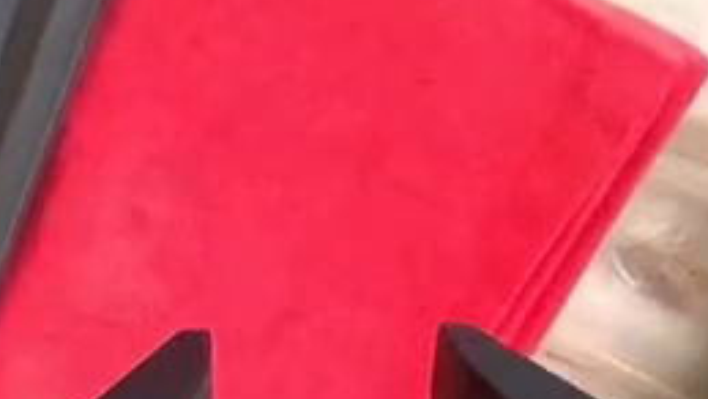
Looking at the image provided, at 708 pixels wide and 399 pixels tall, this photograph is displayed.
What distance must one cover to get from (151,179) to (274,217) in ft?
0.09

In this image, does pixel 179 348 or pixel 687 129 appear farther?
pixel 687 129

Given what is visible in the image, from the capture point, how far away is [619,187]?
0.19 meters

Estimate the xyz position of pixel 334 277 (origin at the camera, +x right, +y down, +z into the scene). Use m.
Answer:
(-0.005, 0.018, 0.202)

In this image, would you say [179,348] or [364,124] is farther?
[364,124]

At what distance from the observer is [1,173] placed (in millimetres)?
176

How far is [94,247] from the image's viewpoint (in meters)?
0.20

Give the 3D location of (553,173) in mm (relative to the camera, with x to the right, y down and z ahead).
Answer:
(40, -5, 191)

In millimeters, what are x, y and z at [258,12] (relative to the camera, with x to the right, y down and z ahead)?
(-20, -39, 182)

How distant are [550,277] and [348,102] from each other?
58 mm

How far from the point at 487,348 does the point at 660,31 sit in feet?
0.35

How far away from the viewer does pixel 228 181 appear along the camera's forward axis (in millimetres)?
194

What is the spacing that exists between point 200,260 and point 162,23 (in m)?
0.05

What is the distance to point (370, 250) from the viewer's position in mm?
199

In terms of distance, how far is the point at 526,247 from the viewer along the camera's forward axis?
0.20 meters

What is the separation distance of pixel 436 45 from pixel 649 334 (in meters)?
0.08

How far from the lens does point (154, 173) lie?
0.635ft

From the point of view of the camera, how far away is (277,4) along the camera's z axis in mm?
182

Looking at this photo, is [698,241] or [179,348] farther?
[698,241]

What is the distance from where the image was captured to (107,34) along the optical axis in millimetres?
179
